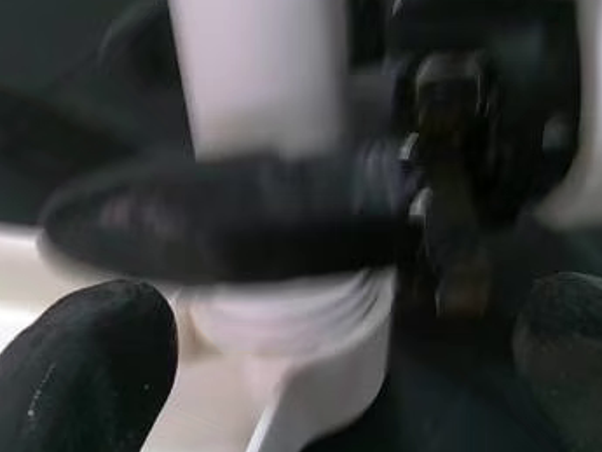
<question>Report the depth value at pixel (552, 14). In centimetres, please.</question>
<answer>~13.1 centimetres</answer>
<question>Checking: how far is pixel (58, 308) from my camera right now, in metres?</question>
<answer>~0.083 metres</answer>
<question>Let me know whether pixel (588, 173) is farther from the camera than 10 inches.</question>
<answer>nope</answer>
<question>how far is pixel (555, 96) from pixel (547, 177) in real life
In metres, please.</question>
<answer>~0.016 metres</answer>
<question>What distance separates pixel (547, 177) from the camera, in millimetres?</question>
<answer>~139 millimetres</answer>
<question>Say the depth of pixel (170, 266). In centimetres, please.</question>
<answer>~12.6 centimetres</answer>
